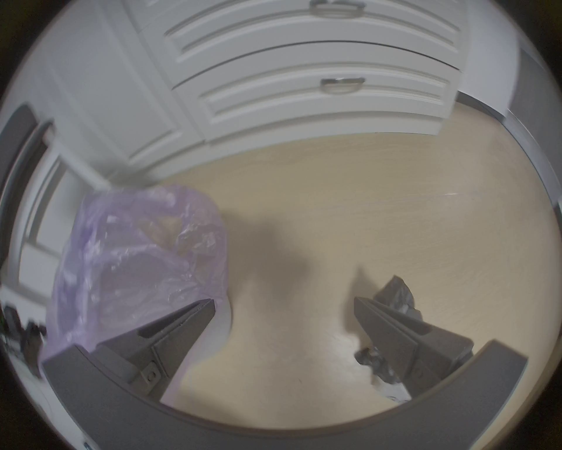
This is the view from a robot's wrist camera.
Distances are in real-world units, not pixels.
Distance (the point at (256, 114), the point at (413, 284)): 0.51 m
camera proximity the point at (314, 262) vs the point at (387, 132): The point at (314, 262)
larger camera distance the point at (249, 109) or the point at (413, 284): The point at (249, 109)
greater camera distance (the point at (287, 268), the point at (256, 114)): The point at (256, 114)
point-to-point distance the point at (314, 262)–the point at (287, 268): 0.05 m
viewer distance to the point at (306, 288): 0.25 m
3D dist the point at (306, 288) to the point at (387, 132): 0.52 m
